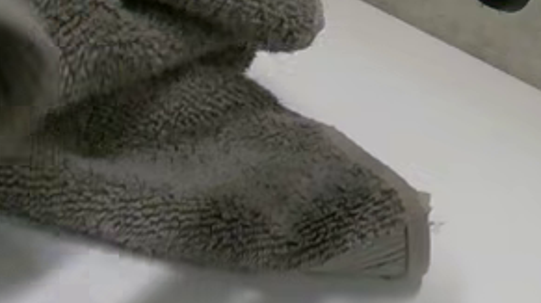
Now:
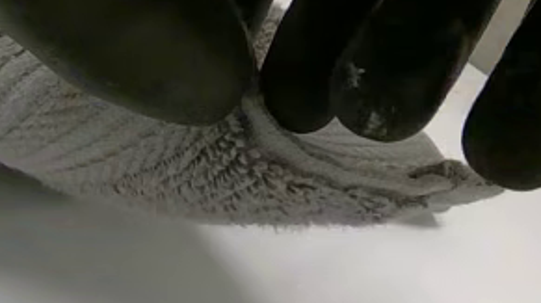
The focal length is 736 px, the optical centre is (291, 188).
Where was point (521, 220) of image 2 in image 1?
[308, 70]
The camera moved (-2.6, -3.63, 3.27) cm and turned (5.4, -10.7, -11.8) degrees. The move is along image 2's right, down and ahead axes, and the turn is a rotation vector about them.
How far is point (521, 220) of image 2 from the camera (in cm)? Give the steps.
Same point in image 1: (308, 70)
Lens distortion: small
Corrected for the turn = (308, 70) rotated by (-5.4, 10.7, 11.8) degrees = (463, 158)
Shift in y = 158 - 220 = -62 px
Pixels from centre = 158 - 188 = -30 px
Depth = (focal length · move down - pixels from centre · move ahead) / shift = (736 · (-3.63) - (-30) · 3.27) / (-62) = (-2671.68 - (-98.1)) / (-62) = -2573.58 / (-62) = 41.5 cm
